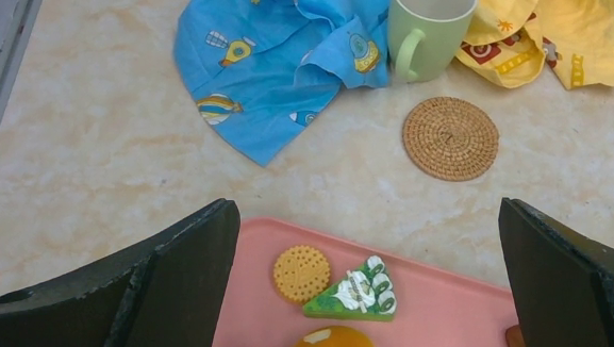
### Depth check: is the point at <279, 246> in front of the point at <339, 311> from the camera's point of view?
no

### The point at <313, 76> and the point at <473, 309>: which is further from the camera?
point at <313, 76>

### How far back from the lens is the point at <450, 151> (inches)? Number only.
17.4

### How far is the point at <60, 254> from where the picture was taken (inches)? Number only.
16.4

